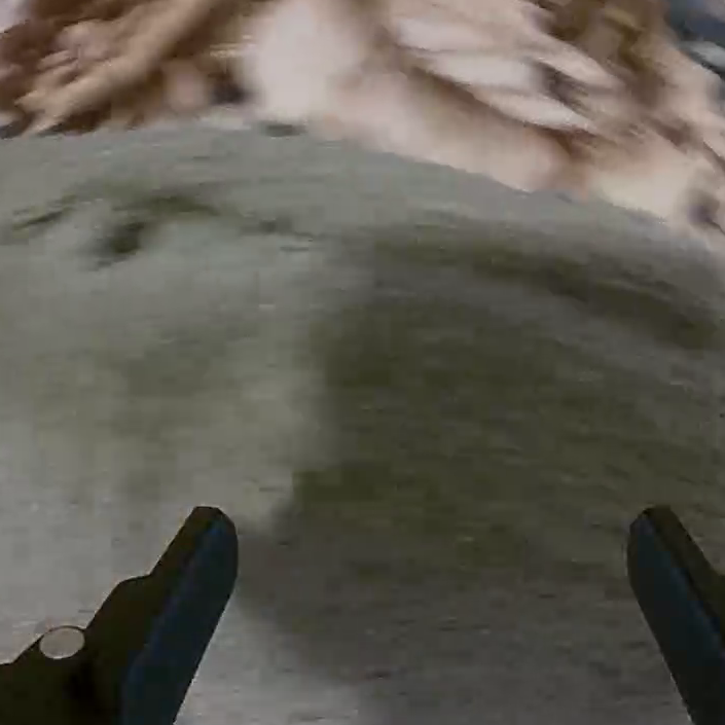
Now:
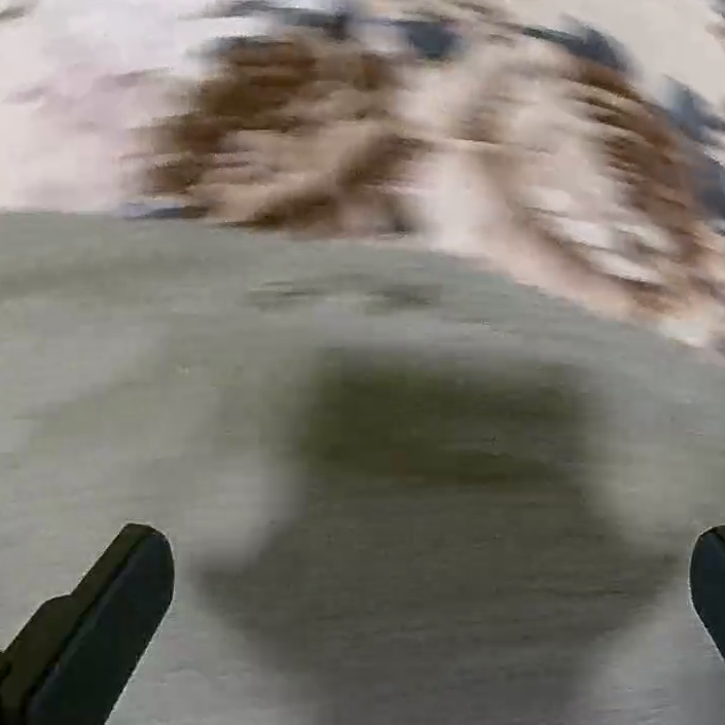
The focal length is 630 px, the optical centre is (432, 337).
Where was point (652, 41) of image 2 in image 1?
out of view
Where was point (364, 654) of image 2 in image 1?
hidden
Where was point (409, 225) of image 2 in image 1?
[244, 91]
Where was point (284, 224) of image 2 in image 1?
[104, 120]
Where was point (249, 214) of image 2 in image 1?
[58, 117]
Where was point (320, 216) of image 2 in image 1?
[147, 102]
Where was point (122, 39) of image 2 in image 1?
out of view
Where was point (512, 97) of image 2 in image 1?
out of view
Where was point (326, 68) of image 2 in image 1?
out of view
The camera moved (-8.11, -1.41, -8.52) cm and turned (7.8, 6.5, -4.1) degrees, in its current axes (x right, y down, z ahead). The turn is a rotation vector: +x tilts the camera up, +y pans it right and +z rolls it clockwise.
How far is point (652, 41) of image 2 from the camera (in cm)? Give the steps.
Match in image 1: out of view, so can't triangulate
Estimated depth ≈ 39.4 cm
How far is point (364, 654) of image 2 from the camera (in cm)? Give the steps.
Match in image 1: hidden, so can't triangulate
Estimated depth ≈ 20.9 cm
